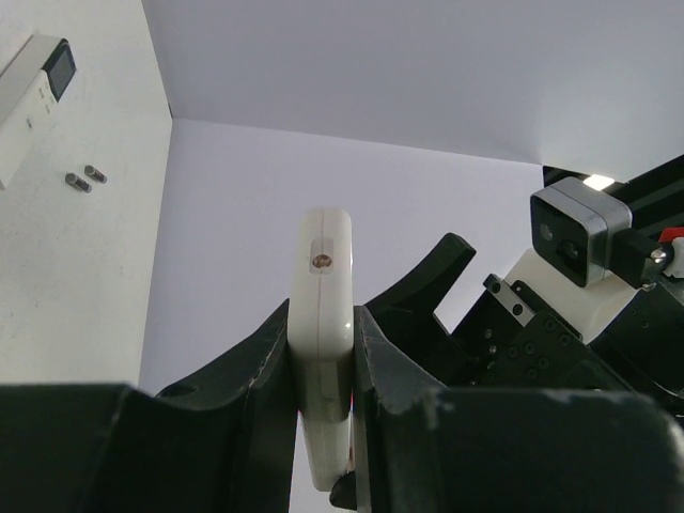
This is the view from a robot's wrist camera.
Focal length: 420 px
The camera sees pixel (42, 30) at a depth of 34.7 cm.
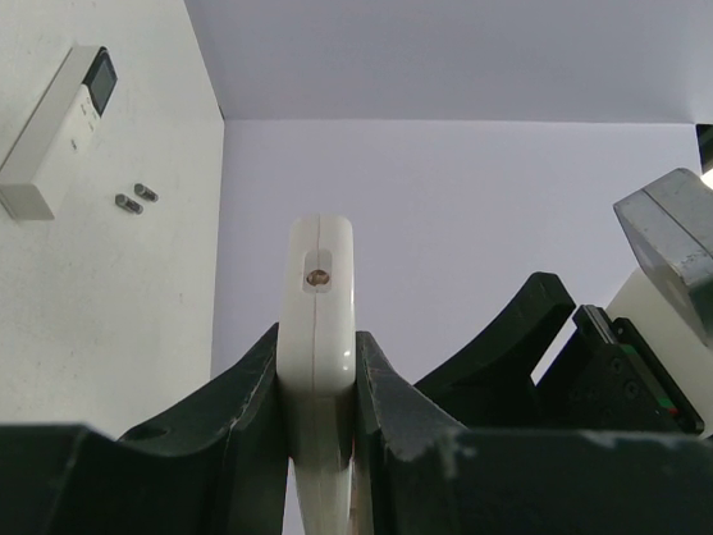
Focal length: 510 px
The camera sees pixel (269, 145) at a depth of 95.5 cm.
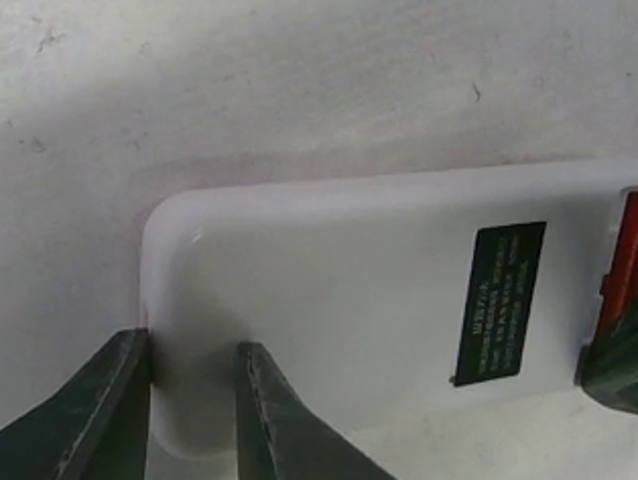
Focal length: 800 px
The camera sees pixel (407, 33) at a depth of 18.0 cm.
